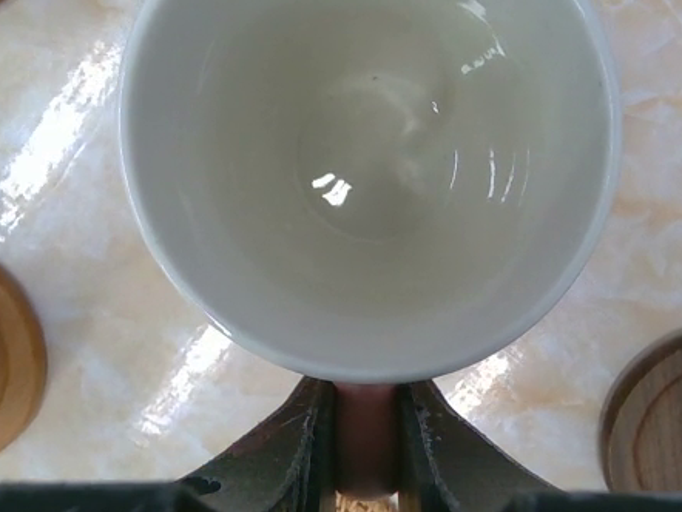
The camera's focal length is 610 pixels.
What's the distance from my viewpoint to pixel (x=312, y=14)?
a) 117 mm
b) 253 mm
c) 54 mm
a)

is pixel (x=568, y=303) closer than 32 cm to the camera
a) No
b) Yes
b)

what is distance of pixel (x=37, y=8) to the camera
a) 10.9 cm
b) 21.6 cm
b)

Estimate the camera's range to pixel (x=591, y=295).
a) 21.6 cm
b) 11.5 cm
a)

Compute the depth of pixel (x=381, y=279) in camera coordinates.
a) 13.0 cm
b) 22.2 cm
a)

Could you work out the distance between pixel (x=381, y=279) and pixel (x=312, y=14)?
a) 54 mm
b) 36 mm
a)

